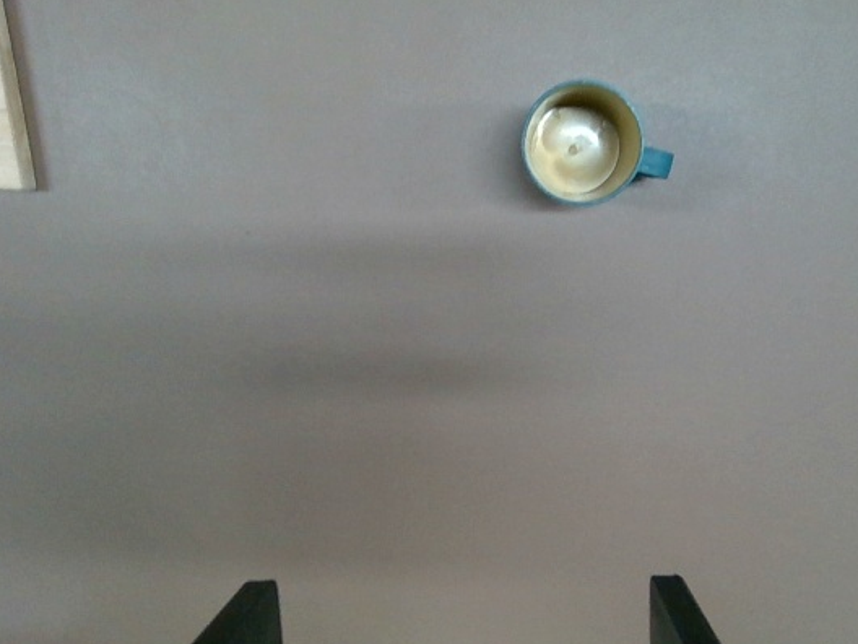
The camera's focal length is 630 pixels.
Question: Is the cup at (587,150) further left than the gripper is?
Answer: no

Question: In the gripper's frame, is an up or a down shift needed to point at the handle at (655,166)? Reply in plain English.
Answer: In the gripper's own frame, pointing straight at the handle at (655,166) requires the gripper to move up.

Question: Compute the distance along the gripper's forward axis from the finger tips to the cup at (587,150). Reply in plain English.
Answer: The approach depth from the fingertips to the cup at (587,150) is about 0.375 m.

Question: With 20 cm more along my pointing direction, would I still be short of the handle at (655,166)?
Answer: yes

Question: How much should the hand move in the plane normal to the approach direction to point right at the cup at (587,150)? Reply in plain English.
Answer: The in-plane displacement from the gripper axis to the cup at (587,150) amounts to 0.078 m right and 0.187 m up.

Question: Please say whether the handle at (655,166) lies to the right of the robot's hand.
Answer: yes

